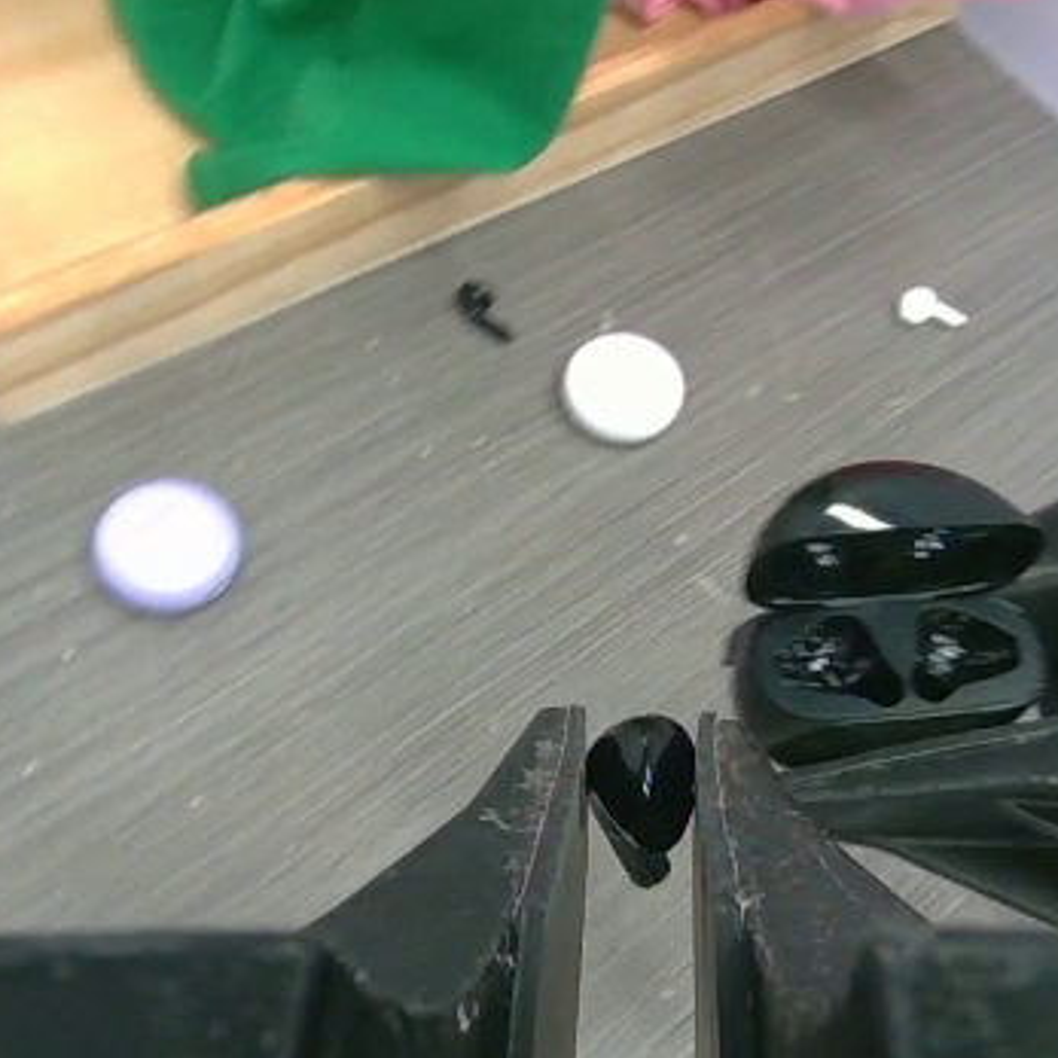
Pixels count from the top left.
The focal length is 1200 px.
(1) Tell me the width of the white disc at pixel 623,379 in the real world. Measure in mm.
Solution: 51 mm wide.
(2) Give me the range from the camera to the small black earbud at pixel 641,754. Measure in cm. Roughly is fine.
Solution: The camera is 14 cm from the small black earbud at pixel 641,754.
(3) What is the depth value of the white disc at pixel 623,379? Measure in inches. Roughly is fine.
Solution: I'd say 19 in.
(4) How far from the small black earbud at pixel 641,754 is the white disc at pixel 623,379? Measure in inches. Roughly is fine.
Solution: Looks like 15 in.
